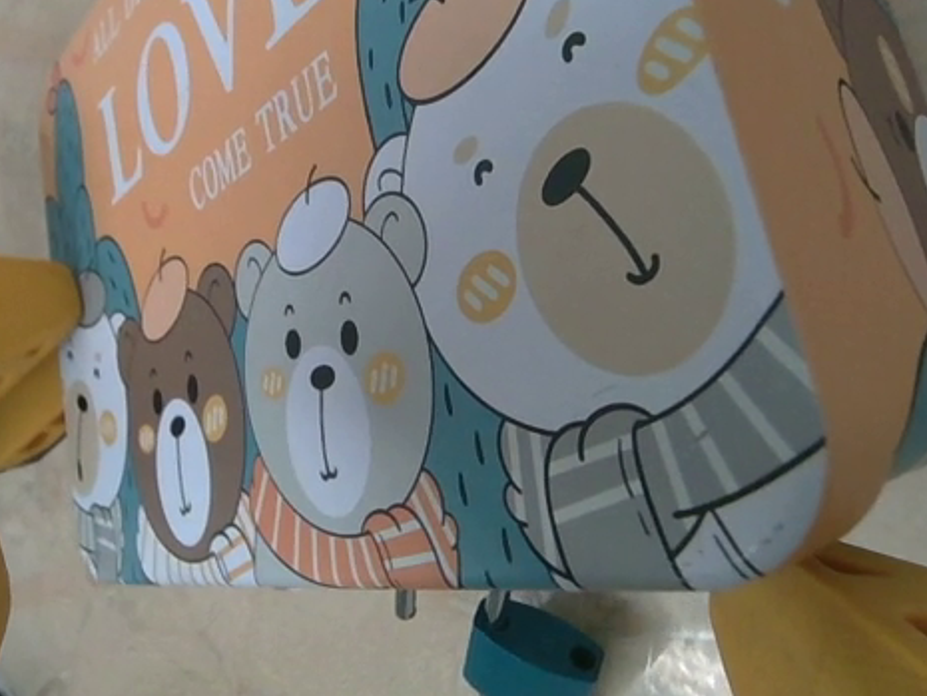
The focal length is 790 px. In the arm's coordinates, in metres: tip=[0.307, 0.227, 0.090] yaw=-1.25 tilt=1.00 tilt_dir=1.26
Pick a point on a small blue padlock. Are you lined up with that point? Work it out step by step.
Small blue padlock: at (533, 661)
Going straight down, the gripper lands at: (391, 551)
Error right in the image ≈ -0.022 m (measured in the arm's xy plane; from this camera angle, the point appears right of the landing spot)
Error up in the image ≈ -0.035 m
Image right, in the arm's axes = (cos(yaw), sin(yaw)) = (cos(-1.25), sin(-1.25)) = (0.315, -0.949)
Image up, in the arm's axes = (-sin(yaw), cos(yaw)) = (0.949, 0.315)
Move = error right · image right + error up · image up = -0.022 · (0.315, -0.949) + (-0.035) · (0.949, 0.315) = (-0.040, 0.010) m
New position = tip + move = (0.307, 0.227) + (-0.040, 0.010) = (0.267, 0.237) m
Distance to move = √((-0.040)² + 0.010²) = 0.041 m
Lined up (within 0.02 m)? 0.041 ≥ 0.02, so no
